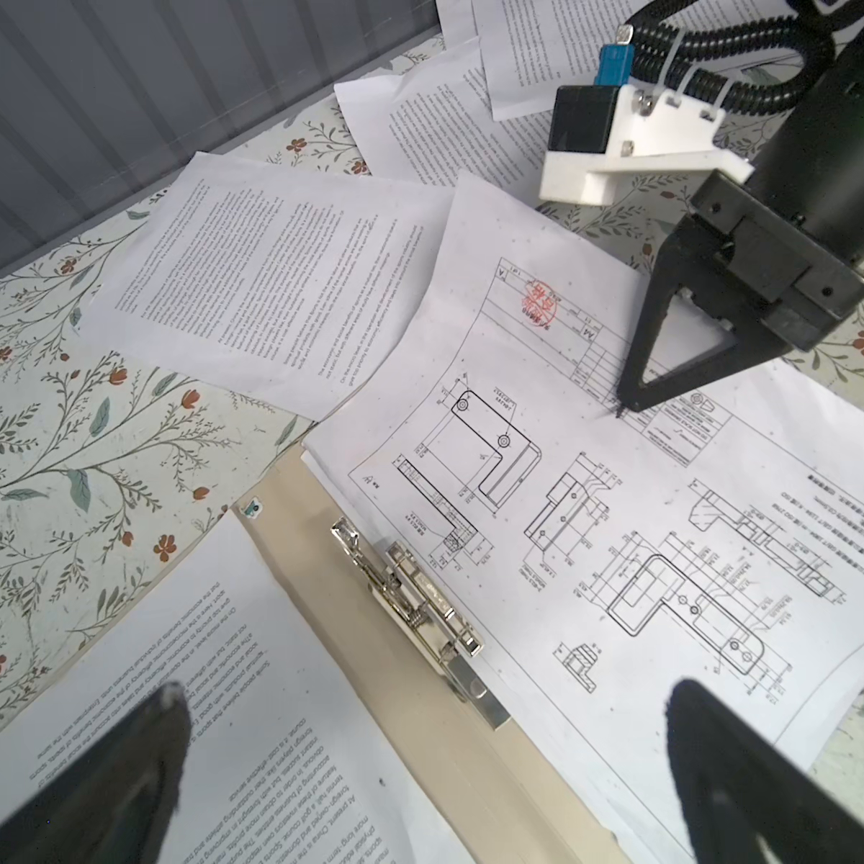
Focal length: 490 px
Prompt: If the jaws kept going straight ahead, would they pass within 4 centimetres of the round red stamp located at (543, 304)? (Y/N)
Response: N

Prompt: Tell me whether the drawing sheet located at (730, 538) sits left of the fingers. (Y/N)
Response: N

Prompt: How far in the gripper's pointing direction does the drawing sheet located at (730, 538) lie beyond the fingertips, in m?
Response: 0.149 metres

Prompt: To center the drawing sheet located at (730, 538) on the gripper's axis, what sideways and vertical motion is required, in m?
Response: right 0.168 metres and down 0.079 metres

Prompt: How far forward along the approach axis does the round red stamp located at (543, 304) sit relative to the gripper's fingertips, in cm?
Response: 24.0 centimetres

